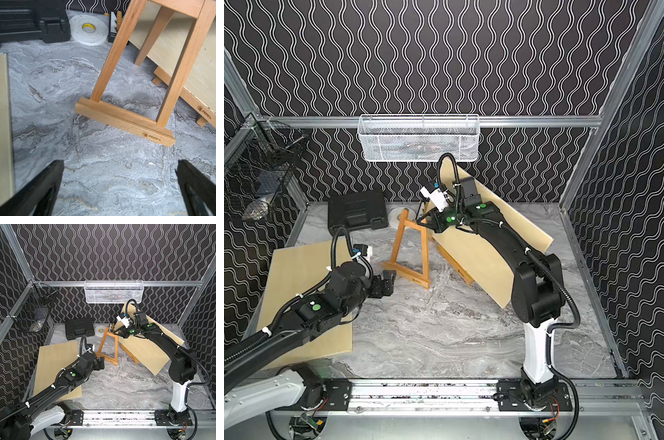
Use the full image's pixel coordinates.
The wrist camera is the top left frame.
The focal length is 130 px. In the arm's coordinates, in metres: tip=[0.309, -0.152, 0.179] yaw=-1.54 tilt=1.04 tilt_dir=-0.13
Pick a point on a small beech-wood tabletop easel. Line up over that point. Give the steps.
Small beech-wood tabletop easel: pixel (125, 125)
Where the gripper would land: (98, 175)
Error right in the image ≈ 0.037 m
Error up in the image ≈ 0.072 m
Image right, in the arm's axes = (cos(yaw), sin(yaw)) = (cos(-1.54), sin(-1.54)) = (0.031, -1.000)
Image up, in the arm's axes = (-sin(yaw), cos(yaw)) = (1.000, 0.031)
Move = error right · image right + error up · image up = 0.037 · (0.031, -1.000) + 0.072 · (1.000, 0.031) = (0.073, -0.035) m
Target = tip + move = (0.309, -0.152) + (0.073, -0.035) = (0.382, -0.187) m
Distance to move = √(0.073² + (-0.035)²) = 0.081 m
Lined up to begin with (within 0.02 m)? 0.081 ≥ 0.02, so no
